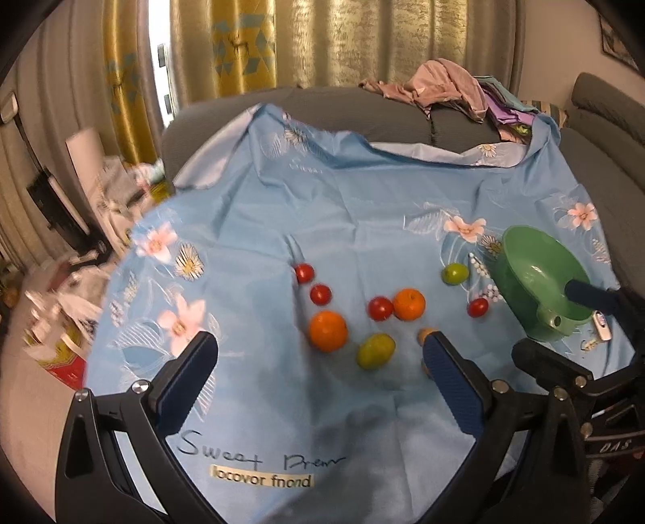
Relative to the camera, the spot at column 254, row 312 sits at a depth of 301 millimeters.
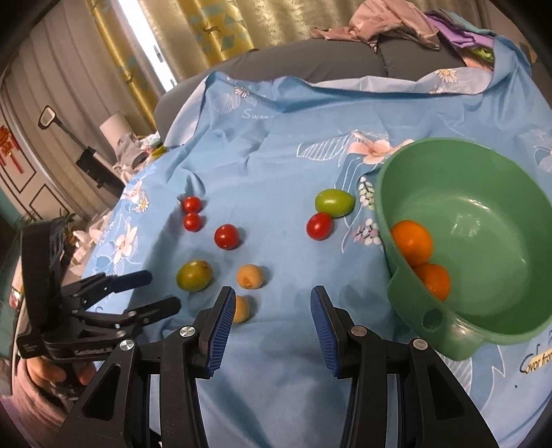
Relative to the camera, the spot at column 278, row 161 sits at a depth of 315 millimeters.
